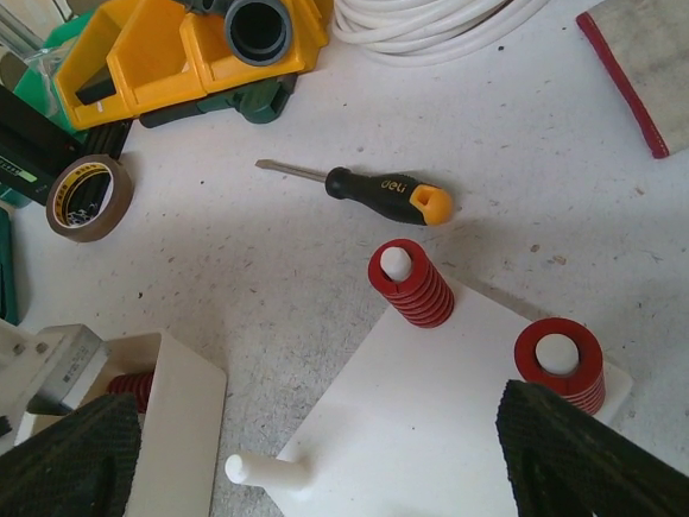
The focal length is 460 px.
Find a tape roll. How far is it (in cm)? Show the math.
Location: (80, 226)
Edge pixels: (63, 236), (116, 161)
Apparent span = sqrt((116 - 63)^2 + (236 - 161)^2) = 92 px
True span: about 9.8 cm
Distance = focal length * true span / apparent span = 460 * 9.8 / 92 = 49.0 cm
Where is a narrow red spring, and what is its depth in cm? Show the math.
Location: (421, 295)
Edge pixels: (392, 304), (432, 264)
Apparent span = sqrt((432 - 392)^2 + (304 - 264)^2) = 57 px
True span: about 2.8 cm
Distance = focal length * true span / apparent span = 460 * 2.8 / 57 = 22.6 cm
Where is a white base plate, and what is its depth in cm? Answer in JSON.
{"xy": [399, 449], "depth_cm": 24.0}
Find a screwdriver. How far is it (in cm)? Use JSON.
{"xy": [405, 200], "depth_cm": 28.9}
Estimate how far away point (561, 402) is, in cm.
8.0
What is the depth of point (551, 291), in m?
0.25
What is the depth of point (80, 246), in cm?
51.6
